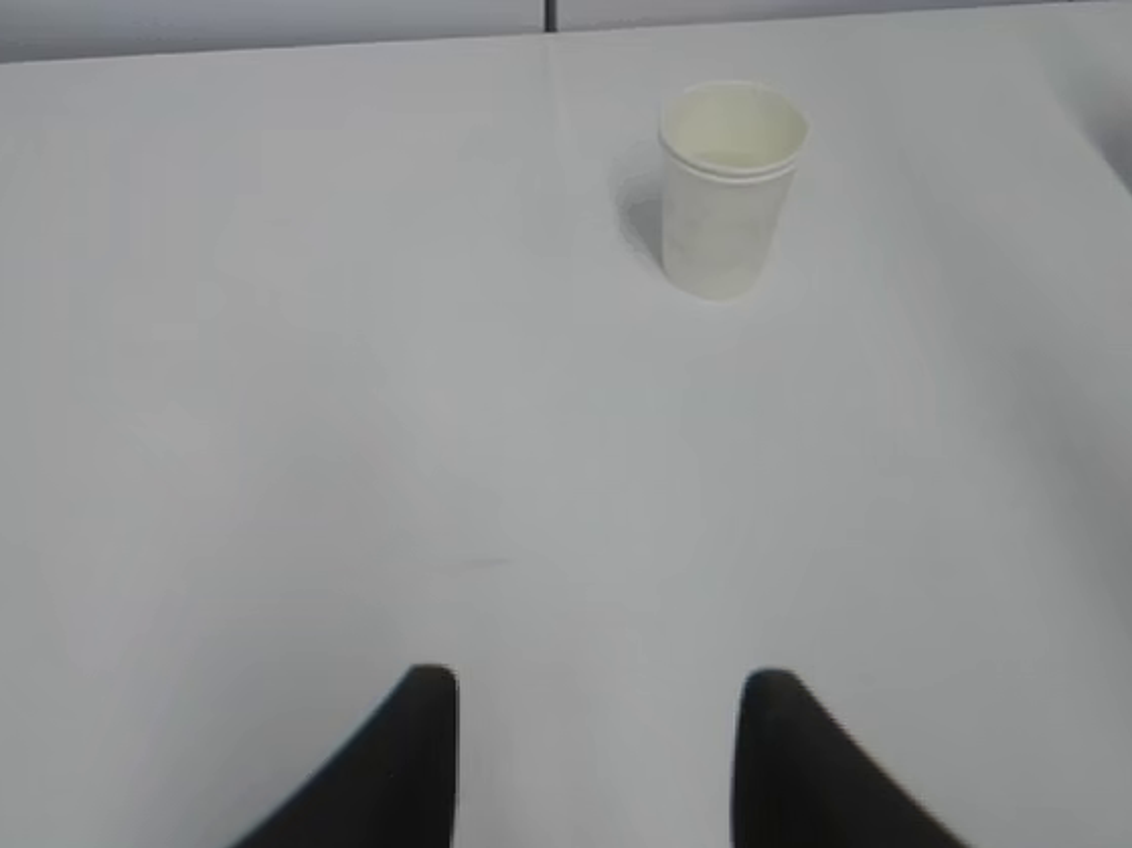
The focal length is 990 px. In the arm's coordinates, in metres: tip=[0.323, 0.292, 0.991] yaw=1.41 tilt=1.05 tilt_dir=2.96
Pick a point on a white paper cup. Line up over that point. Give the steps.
White paper cup: pixel (730, 187)
Where the gripper would land: below the picture
Offset right in the picture ≈ 0.065 m
Offset up in the picture ≈ 0.327 m
Picture right, in the arm's axes = (cos(yaw), sin(yaw)) = (cos(1.41), sin(1.41)) = (0.160, 0.987)
Picture up, in the arm's axes = (-sin(yaw), cos(yaw)) = (-0.987, 0.160)
Move = offset right × picture right + offset up × picture up = 0.065 × (0.160, 0.987) + 0.327 × (-0.987, 0.160) = (-0.312, 0.116) m
New position = tip + move = (0.323, 0.292) + (-0.312, 0.116) = (0.011, 0.408) m
Length of the move = √((-0.312)² + 0.116²) = 0.333 m
Lined up before moving (within 0.02 m)? 0.333 ≥ 0.02, so no
